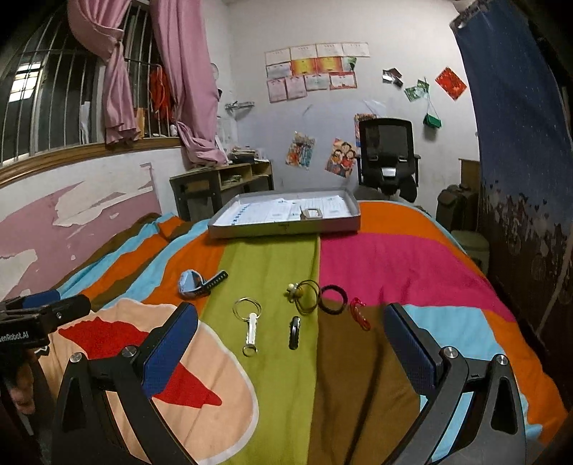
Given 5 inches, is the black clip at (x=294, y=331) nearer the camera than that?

no

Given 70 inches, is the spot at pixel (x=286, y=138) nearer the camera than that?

no

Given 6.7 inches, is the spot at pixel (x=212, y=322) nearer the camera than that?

no

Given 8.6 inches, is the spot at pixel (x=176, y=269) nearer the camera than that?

no

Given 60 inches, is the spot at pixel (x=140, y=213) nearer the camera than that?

yes

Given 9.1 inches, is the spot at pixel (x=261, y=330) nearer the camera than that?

no

